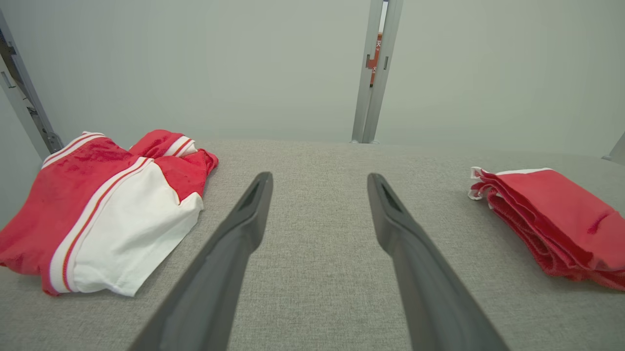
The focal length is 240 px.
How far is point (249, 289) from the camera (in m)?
0.20
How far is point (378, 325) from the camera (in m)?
0.18
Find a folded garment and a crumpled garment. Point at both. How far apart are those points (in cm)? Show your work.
Folded garment: pixel (552, 219), depth ≈ 21.4 cm
Crumpled garment: pixel (97, 210), depth ≈ 21.3 cm
Difference across the image ≈ 42.2 cm
Depth difference = 21.4 − 21.3 = 0.1 cm
Distance = √(difference across the image² + depth difference²) = √(42.2² + 0.1²) = 42.2 cm
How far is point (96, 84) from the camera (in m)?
0.67
